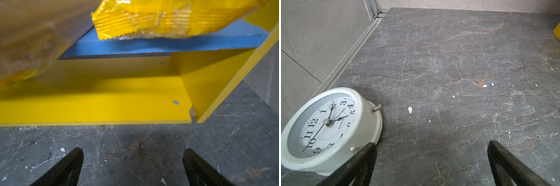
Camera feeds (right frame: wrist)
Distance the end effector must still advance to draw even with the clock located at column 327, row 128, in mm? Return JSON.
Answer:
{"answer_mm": 32}
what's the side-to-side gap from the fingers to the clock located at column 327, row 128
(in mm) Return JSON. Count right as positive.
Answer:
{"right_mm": -114}
